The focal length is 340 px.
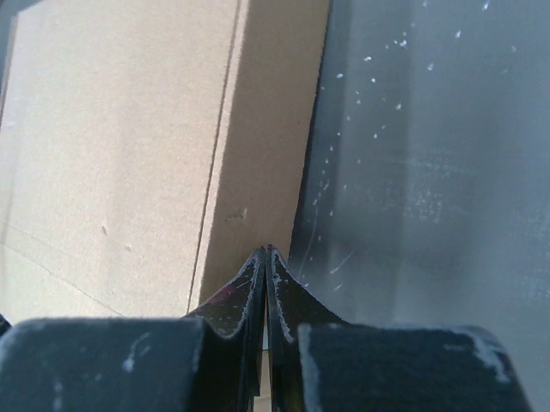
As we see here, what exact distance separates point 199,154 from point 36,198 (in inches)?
6.18

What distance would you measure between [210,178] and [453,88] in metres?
0.110

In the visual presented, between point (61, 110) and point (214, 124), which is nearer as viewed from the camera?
point (214, 124)

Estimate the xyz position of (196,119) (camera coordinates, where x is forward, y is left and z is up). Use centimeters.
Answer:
(13.3, 3.1, 3.5)

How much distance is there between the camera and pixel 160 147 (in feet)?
0.473

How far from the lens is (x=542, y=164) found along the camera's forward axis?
127 millimetres

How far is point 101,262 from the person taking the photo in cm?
16.4

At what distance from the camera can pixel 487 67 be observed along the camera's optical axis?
136mm

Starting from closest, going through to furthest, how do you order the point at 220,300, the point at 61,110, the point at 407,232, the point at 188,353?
the point at 188,353 < the point at 220,300 < the point at 407,232 < the point at 61,110

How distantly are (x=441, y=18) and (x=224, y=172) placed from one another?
0.117 m

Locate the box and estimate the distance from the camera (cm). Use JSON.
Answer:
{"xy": [128, 146], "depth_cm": 15.8}

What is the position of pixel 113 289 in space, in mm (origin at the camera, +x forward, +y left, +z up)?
(157, 76, -38)

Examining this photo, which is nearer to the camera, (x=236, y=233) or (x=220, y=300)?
(x=220, y=300)

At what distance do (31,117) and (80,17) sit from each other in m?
0.086

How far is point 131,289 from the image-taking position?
0.148 m

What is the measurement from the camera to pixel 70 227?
7.32 inches

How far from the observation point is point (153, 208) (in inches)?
5.65

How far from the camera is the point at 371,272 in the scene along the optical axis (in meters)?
0.169
